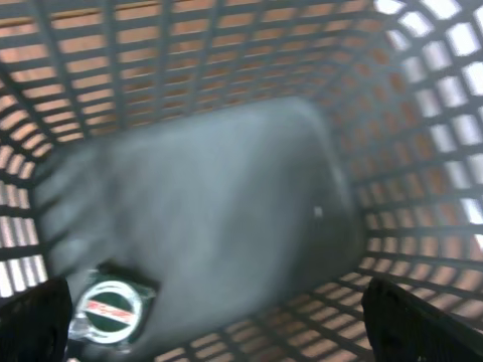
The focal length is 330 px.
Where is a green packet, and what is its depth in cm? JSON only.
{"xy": [115, 302], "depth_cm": 30.4}
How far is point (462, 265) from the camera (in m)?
0.285
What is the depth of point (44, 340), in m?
0.086
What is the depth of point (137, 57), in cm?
24.0
